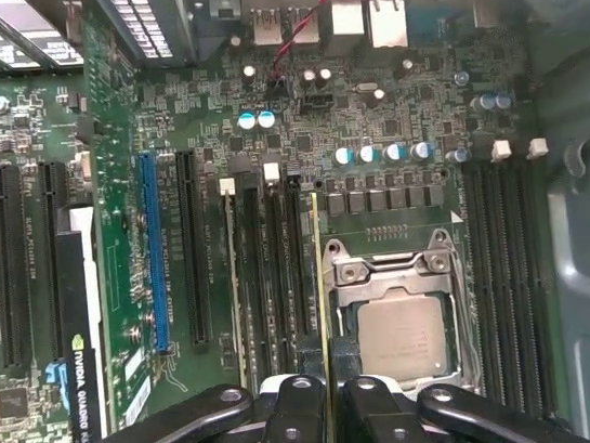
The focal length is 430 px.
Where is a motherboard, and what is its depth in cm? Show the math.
Location: (181, 232)
Endpoints: (235, 37), (253, 391)
Span in the image = √((253 - 235)² + (391 - 37)²) = 354 px
Real span ≈ 16.9 cm
Depth = focal length · real span / span in the image = 430 · 16.9 / 354 = 20.5 cm
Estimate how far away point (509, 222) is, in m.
0.226
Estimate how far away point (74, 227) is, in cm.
13.7
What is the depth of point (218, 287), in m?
0.207
